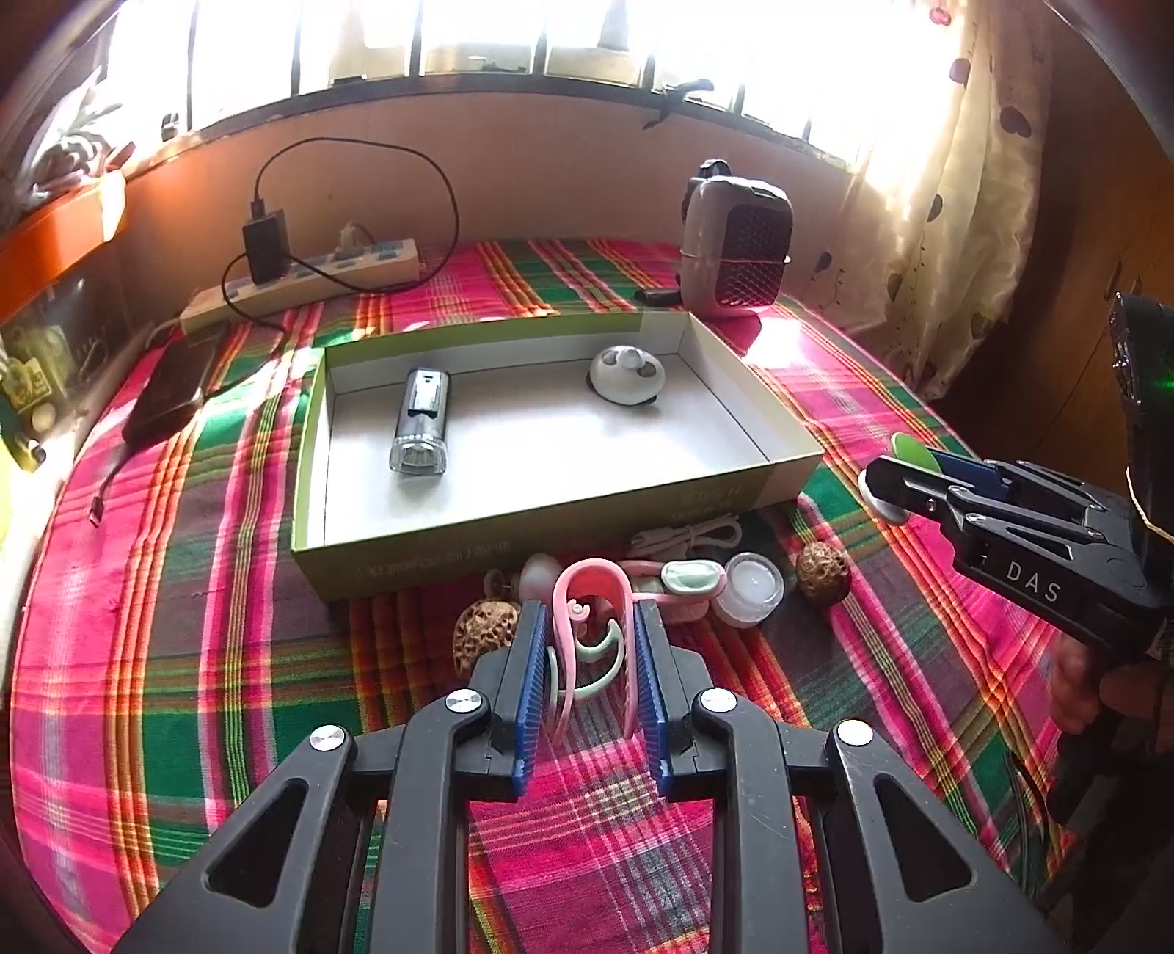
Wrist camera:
Suppose the white round gadget and the pale green hook were aligned directly in front of the lens, one behind the other. Which would be hidden, the white round gadget or the pale green hook?
[a] the white round gadget [b] the pale green hook
Answer:
a
Sweeping your eyes across this photo in one direction, from which side, left or right, should you start so that the silver flashlight is seen before the mint insert?
[a] right [b] left
Answer:
b
For the pale green hook to have a smaller x coordinate than the silver flashlight, which way must the x-axis increase across the image: left or right?
[a] left [b] right
Answer:
a
Would a depth camera at this viewpoint give the pale green hook a greater depth reading than the white round gadget?
[a] yes [b] no
Answer:
b
Turn the image a quarter turn counterclockwise. Which of the wrinkled brown nut at x=480, y=635 or the white round gadget would then be further right?
[a] the wrinkled brown nut [b] the white round gadget
Answer:
a
If the photo were a map with north at the top, would the white round gadget be south of the wrinkled brown nut at x=480, y=635?
[a] yes [b] no
Answer:
b
